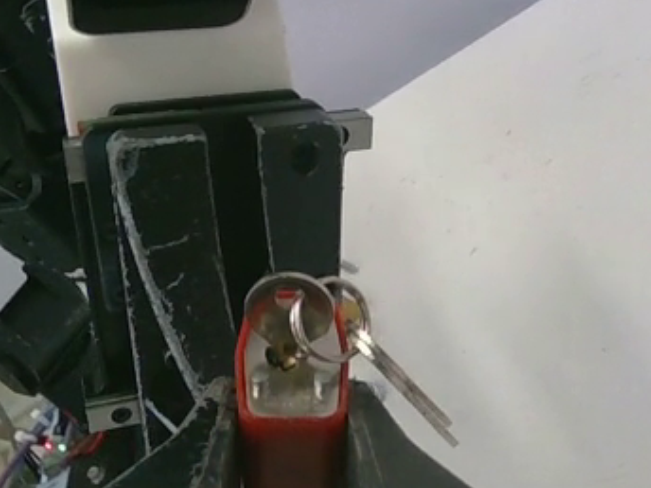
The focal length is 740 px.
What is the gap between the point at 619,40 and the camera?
60.1cm

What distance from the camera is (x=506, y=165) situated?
21.95 inches

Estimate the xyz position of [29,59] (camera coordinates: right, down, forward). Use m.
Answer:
(-0.093, -0.058, 0.233)

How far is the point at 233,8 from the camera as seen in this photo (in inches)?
6.93

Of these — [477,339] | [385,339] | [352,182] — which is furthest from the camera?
[352,182]

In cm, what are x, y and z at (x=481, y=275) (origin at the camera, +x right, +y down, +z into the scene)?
(10.2, 2.1, 48.4)

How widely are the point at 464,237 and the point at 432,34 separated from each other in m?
0.36

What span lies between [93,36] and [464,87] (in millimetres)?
545

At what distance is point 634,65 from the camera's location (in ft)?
1.86

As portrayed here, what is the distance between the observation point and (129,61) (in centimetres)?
17.8

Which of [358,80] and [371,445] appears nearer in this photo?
[371,445]

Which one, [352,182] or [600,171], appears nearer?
[600,171]

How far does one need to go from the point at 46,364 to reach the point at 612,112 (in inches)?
17.55

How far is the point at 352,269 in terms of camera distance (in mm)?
561

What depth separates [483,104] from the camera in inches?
25.23

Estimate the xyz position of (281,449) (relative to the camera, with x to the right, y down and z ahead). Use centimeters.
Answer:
(-0.7, 3.4, 12.0)

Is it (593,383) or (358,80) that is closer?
(593,383)

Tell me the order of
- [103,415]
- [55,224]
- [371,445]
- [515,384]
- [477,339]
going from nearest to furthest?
[371,445] → [103,415] → [55,224] → [515,384] → [477,339]

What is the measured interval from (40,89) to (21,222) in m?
0.07

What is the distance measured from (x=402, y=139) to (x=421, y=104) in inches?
1.94

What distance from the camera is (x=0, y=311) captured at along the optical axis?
0.50 meters

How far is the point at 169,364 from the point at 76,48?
3.06 inches

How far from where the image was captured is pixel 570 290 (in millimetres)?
433
